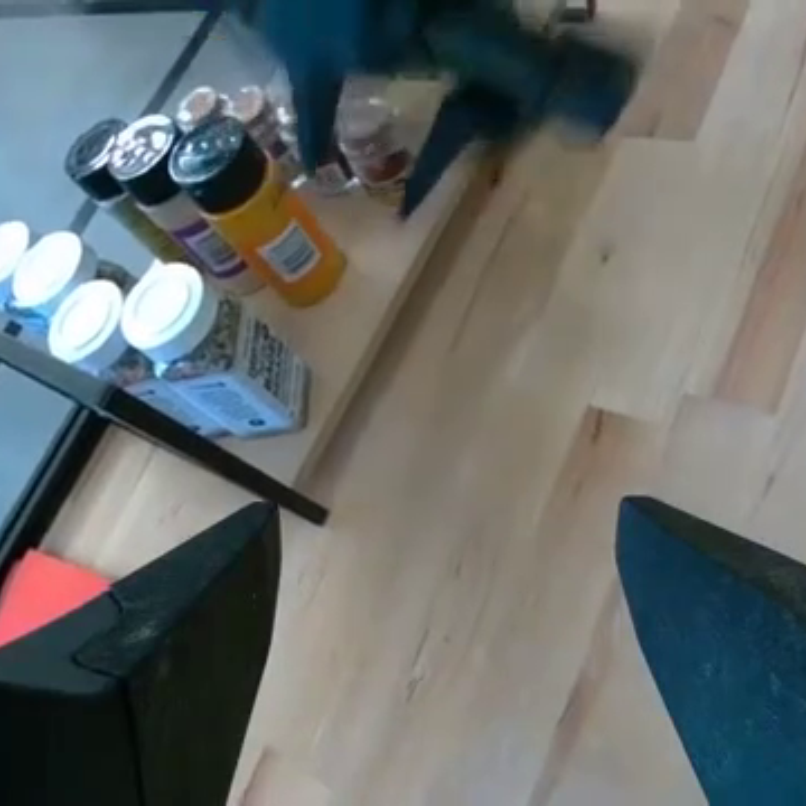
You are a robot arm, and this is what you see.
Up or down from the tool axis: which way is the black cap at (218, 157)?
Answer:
up
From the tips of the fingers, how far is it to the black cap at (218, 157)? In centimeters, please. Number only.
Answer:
29
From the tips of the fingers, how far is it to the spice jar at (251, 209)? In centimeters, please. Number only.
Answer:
29
